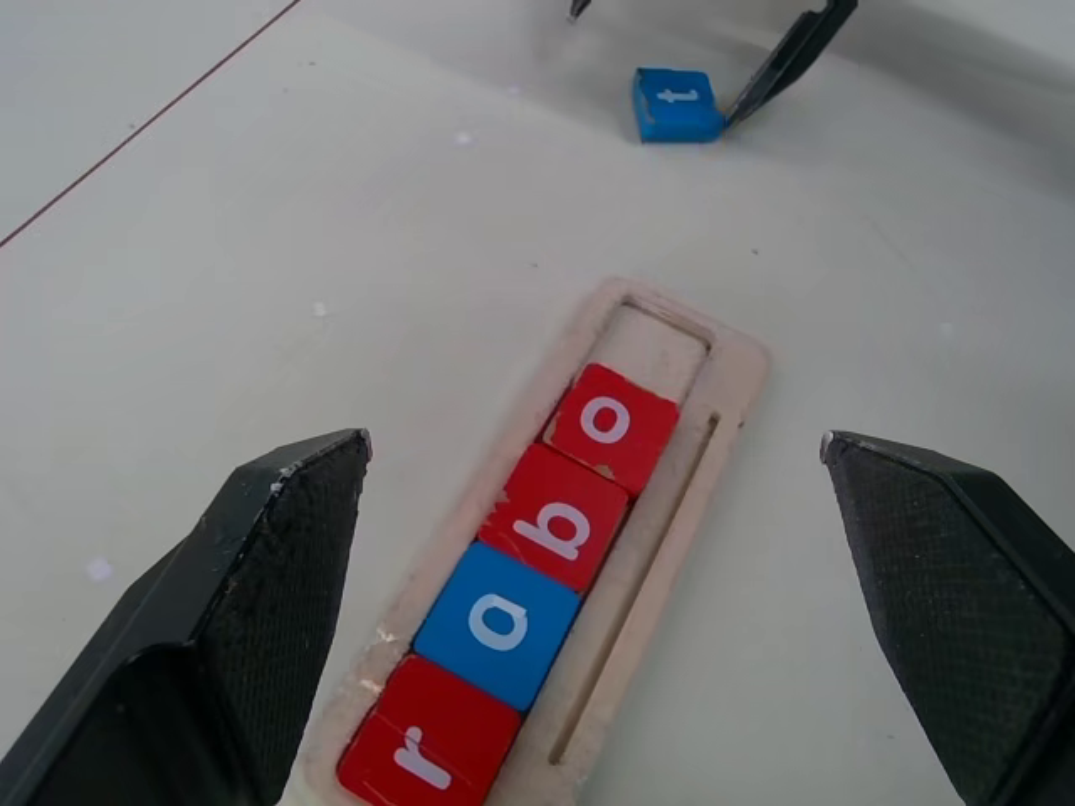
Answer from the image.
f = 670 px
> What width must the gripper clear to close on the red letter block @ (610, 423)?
31 millimeters
